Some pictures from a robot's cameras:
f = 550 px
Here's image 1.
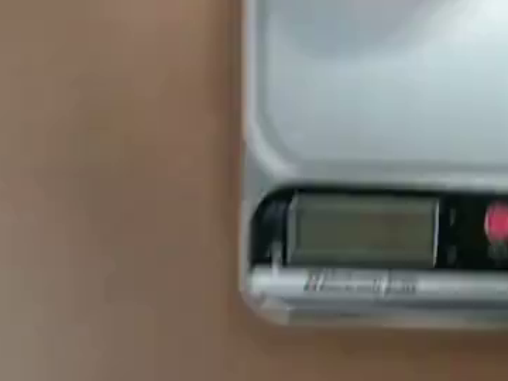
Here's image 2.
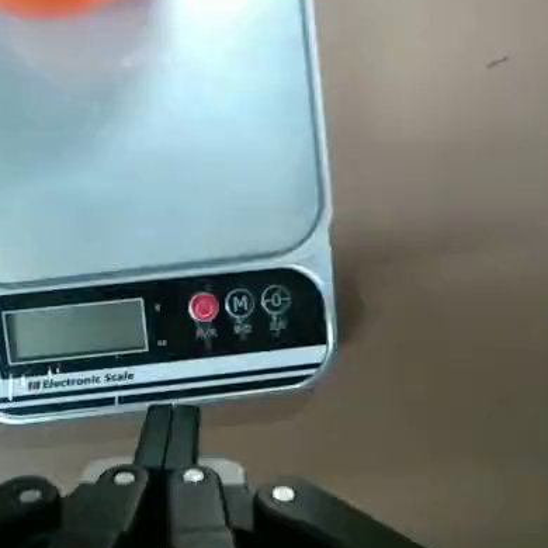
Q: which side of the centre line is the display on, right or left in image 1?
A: Right.
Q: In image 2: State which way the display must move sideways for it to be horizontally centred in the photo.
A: Right.
